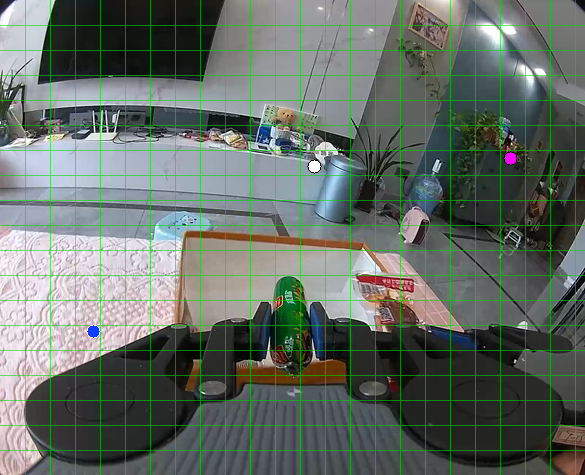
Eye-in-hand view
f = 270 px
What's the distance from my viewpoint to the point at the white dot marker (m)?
Roughly 1.7 metres

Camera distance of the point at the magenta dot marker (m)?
Roughly 2.2 metres

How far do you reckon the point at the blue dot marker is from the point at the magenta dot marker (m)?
Roughly 3.5 metres

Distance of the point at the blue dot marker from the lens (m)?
Roughly 0.3 metres

